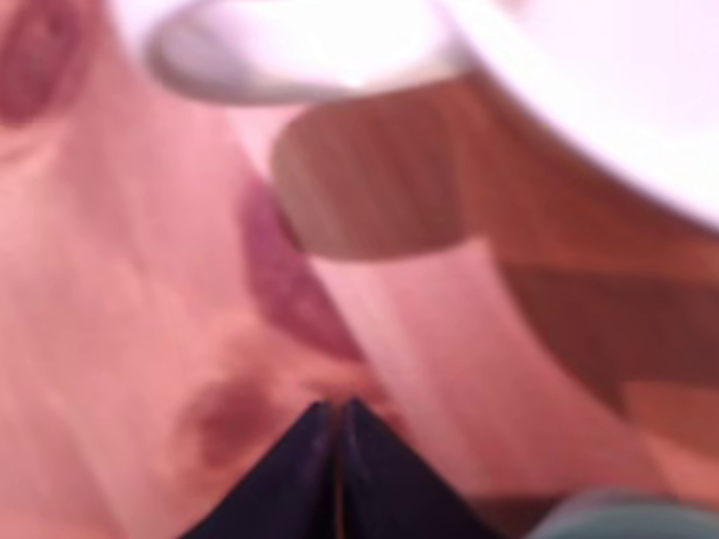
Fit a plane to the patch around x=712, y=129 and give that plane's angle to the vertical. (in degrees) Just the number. 89
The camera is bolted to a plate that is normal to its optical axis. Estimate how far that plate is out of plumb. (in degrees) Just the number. 81
